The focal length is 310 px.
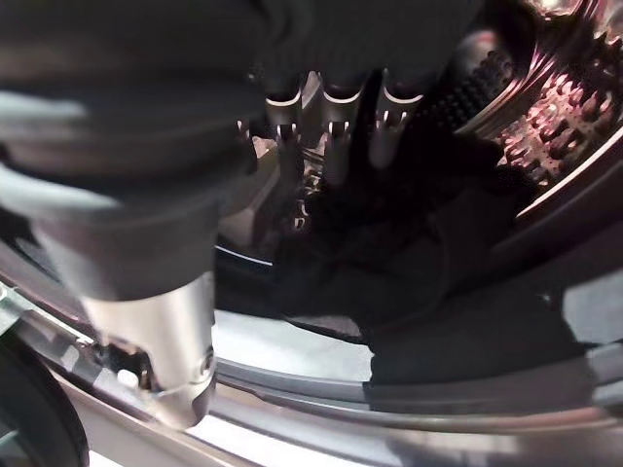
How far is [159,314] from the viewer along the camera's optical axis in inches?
2.84

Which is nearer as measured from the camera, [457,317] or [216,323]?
[457,317]

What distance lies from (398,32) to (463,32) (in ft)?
0.06

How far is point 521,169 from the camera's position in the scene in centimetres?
40.4

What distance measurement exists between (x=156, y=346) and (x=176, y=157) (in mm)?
48

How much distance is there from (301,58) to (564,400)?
0.14 m

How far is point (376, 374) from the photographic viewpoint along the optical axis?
0.516 ft

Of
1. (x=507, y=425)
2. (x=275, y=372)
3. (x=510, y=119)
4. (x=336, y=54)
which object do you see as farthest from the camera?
(x=510, y=119)

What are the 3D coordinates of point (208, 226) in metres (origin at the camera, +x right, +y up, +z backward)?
(-0.019, 0.005, -0.068)

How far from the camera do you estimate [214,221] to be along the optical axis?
6.9 cm

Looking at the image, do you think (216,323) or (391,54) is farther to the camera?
(216,323)

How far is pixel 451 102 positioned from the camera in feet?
1.74

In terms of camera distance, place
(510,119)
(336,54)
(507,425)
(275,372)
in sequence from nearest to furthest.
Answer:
(336,54) < (507,425) < (275,372) < (510,119)

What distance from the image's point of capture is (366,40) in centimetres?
7.0

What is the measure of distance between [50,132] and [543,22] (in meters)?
0.63

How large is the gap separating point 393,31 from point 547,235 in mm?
127

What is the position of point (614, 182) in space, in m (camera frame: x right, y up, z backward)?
(0.133, 0.027, -0.127)

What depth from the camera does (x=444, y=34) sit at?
7.2 centimetres

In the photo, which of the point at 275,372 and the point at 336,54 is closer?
the point at 336,54

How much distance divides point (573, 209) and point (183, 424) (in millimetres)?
181

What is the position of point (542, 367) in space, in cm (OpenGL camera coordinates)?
(9.0, -4.4, -11.3)

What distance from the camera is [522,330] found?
0.12 meters

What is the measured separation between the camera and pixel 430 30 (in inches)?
2.79
